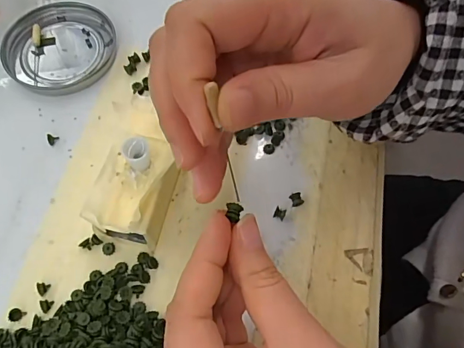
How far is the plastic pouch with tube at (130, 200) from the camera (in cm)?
23.1
